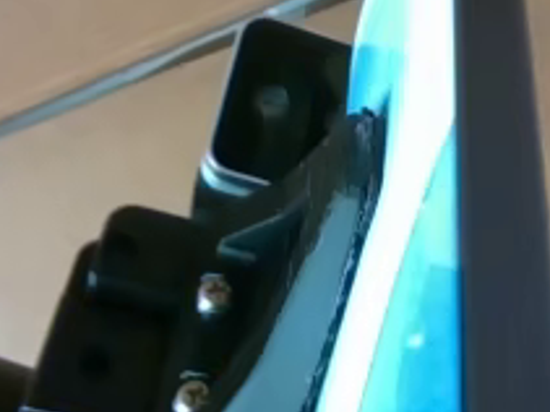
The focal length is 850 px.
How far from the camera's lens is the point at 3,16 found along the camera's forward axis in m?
0.67

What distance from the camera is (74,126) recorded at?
3.018ft

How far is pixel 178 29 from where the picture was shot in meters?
0.83

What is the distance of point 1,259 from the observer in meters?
0.91

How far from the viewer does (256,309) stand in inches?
6.58

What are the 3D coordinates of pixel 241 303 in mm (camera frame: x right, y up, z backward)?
(-6, -19, -170)

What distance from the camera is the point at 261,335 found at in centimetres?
14.3

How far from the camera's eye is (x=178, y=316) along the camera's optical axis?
0.18 meters

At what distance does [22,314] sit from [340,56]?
75.2cm

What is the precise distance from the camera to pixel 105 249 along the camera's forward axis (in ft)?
0.62

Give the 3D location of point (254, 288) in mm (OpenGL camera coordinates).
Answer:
(-3, -16, -168)

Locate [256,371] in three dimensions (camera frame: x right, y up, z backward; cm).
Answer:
(-0.2, -2.7, -13.9)

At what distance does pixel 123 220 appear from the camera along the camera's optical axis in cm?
19.2
